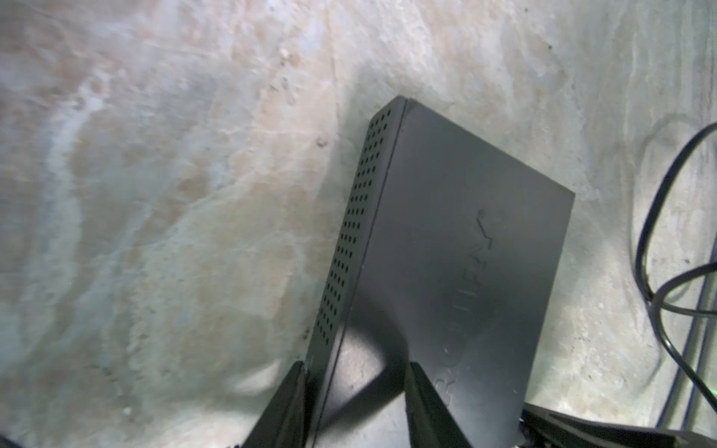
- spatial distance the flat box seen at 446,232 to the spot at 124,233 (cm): 11.4
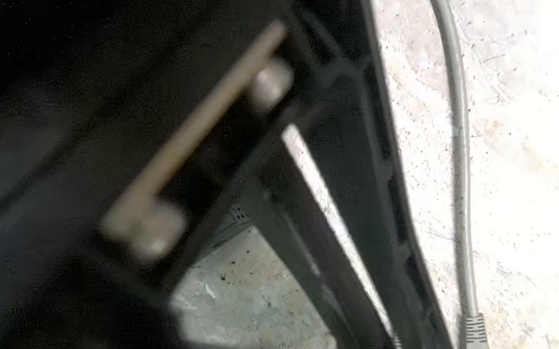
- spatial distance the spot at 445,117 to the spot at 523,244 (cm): 8.4
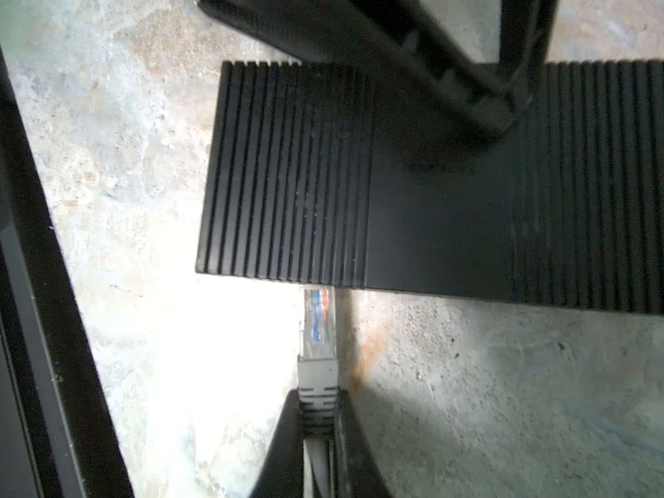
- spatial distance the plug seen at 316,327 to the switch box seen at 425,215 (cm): 4.6
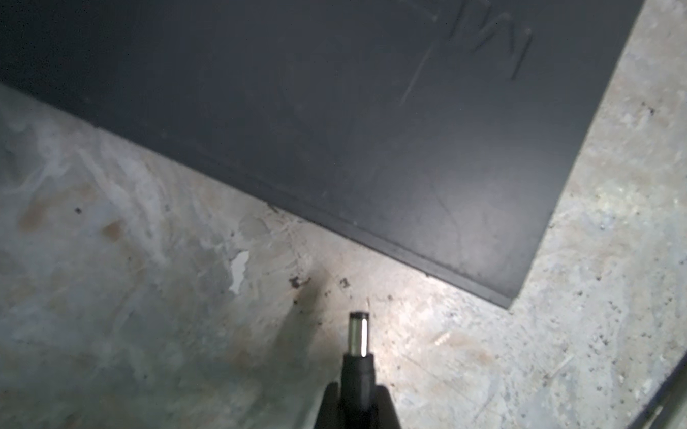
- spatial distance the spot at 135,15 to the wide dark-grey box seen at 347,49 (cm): 4.0
